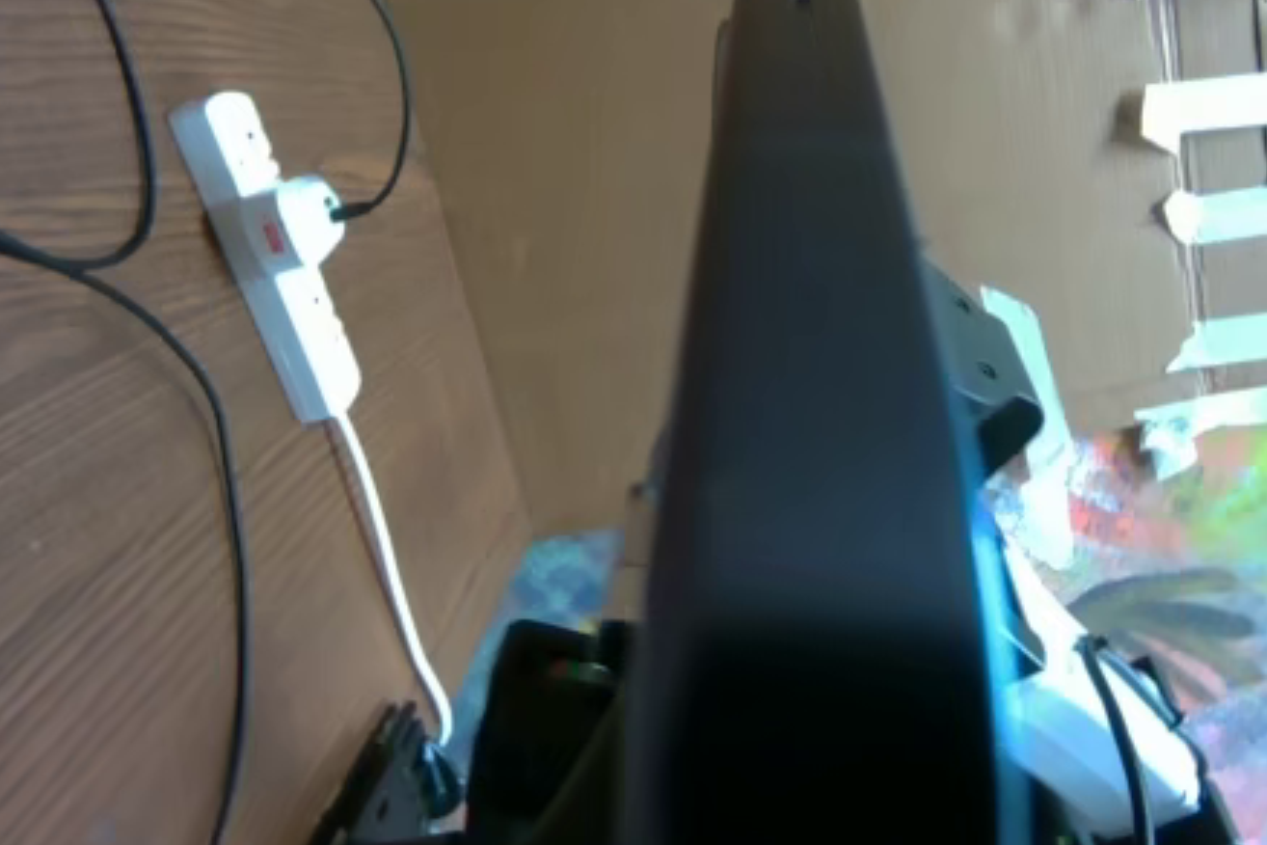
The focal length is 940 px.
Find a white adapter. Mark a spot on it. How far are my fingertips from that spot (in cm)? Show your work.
Where the fingertips would meet: pixel (710, 673), depth ≈ 9.5 cm
White adapter: pixel (270, 212), depth ≈ 53.2 cm
Forward = object depth − fingertip depth = 53.2 − 9.5 = 43.7 cm
Right of the fingertips ≈ -25.5 cm
Down from the fingertips ≈ -10.6 cm
Distance = √(forward² + right² + down²) = √(43.7² + (-25.5)² + (-10.6)²) = 51.7 cm
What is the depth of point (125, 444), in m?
0.44
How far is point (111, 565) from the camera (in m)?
0.41
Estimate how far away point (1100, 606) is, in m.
1.04
